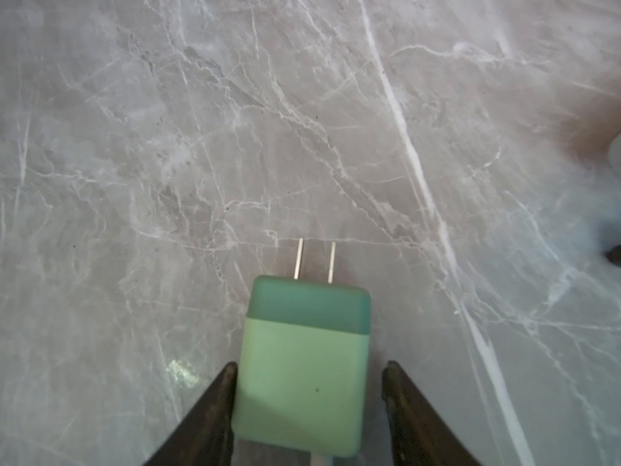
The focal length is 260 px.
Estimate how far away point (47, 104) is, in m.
0.150
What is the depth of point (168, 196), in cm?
12.9
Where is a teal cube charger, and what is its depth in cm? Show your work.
Position in the image: (306, 340)
Opposite edges: (240, 357), (365, 374)
Span in the image = √((365 - 240)² + (374 - 357)²) = 126 px
Real span ≈ 4.0 cm
Distance from the camera = focal length × real span / span in the image = 260 × 4.0 / 126 = 8.3 cm
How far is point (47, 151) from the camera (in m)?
0.141
